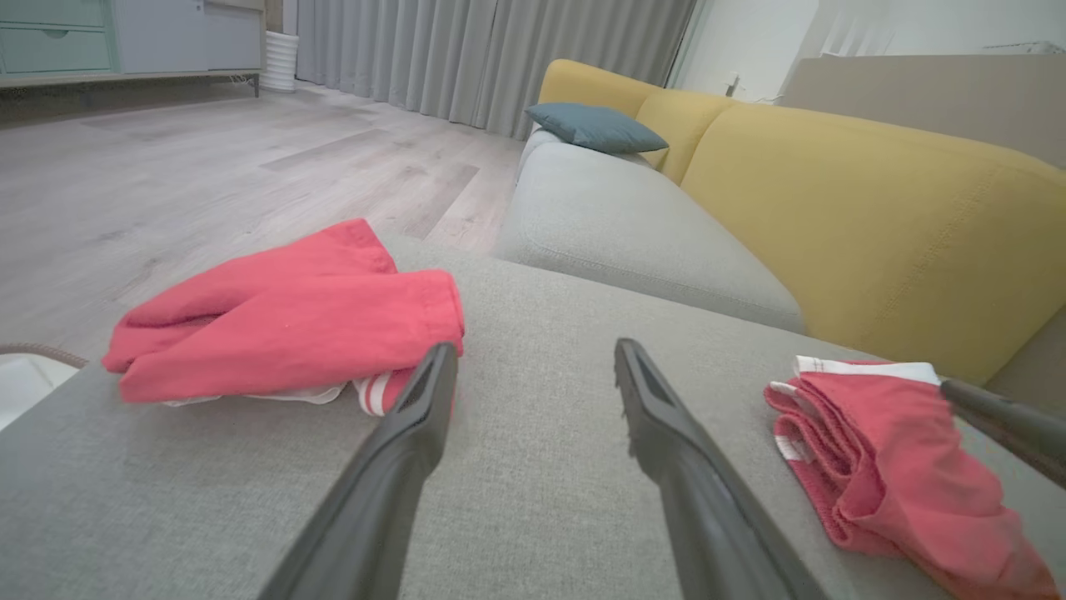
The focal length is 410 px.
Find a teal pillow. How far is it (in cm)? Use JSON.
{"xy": [586, 126], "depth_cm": 159.1}
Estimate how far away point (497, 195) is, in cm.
197.8
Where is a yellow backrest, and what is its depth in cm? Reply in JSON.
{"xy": [901, 222], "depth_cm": 62.2}
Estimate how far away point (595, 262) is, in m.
0.658
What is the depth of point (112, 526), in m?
0.166
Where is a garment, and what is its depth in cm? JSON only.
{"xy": [879, 472], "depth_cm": 22.6}
